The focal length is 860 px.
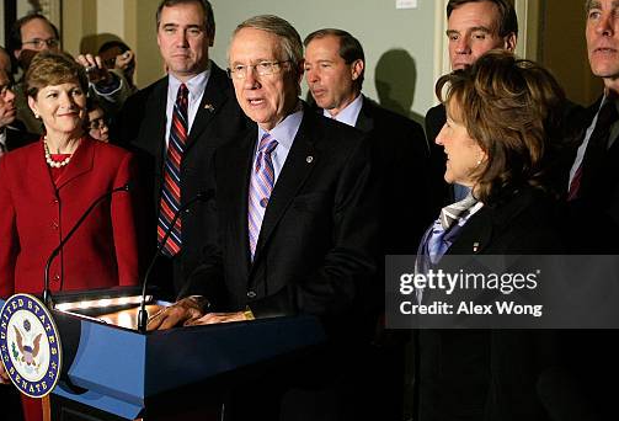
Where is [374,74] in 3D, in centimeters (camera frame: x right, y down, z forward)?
(34, -70, 447)

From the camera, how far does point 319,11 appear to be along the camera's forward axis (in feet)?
15.4

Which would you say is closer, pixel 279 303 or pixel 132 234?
pixel 279 303

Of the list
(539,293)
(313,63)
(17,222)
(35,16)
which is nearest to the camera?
(539,293)

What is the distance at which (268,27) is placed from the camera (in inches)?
81.9

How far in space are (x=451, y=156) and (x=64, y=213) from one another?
1.44 meters

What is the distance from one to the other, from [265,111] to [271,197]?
22 centimetres

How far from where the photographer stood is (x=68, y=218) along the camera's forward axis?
2.68 metres

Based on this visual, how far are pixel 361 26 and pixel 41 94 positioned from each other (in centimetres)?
214

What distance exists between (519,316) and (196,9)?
2009 mm

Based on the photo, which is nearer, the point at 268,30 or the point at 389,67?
the point at 268,30

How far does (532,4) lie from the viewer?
437 cm

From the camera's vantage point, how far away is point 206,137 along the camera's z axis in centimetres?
293

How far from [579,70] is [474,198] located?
3745 mm

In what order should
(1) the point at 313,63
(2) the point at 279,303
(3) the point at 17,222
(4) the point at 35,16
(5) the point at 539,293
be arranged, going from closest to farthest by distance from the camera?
(5) the point at 539,293
(2) the point at 279,303
(3) the point at 17,222
(1) the point at 313,63
(4) the point at 35,16

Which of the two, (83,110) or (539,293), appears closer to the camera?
(539,293)

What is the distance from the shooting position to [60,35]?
5.70m

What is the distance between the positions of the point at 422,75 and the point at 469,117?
8.84 ft

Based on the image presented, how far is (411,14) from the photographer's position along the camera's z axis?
430 cm

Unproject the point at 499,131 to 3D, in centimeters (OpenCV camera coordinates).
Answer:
(35, -15, 160)

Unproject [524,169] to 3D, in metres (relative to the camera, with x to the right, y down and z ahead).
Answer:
(0.40, -0.08, 1.60)

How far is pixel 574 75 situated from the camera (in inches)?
201

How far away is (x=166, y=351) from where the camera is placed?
1.57 meters
